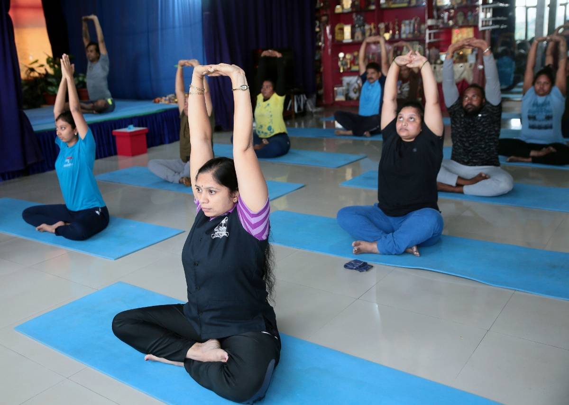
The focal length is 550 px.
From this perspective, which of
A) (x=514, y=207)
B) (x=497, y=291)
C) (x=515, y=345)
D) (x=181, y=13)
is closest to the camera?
(x=515, y=345)

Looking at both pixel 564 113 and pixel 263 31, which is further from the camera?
pixel 263 31

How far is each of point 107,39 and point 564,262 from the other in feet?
25.1

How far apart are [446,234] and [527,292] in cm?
88

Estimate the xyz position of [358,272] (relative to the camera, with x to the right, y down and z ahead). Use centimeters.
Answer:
(39, 37, 289)

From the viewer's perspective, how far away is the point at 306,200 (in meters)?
4.25

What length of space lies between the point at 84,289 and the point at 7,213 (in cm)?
188

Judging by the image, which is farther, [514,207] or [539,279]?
[514,207]

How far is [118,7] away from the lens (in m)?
8.28

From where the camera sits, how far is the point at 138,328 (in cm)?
206

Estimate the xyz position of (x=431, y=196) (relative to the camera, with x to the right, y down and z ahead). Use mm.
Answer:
(821, -36, 3084)

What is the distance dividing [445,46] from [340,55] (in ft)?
6.05

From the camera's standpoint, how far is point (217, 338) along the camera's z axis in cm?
195

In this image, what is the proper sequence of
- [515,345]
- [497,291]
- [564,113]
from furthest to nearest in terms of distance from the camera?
1. [564,113]
2. [497,291]
3. [515,345]

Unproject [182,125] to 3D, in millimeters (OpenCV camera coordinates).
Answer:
(-891, -668, 4805)

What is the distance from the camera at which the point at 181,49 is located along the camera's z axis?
764 centimetres

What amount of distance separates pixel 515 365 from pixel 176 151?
5149 mm

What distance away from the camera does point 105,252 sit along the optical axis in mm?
3322

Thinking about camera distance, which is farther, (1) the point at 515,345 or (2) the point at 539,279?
(2) the point at 539,279

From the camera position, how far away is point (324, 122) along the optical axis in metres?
8.25

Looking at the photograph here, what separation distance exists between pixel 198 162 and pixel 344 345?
36.3 inches

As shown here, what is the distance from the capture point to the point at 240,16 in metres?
7.94

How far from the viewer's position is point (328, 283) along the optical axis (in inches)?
109
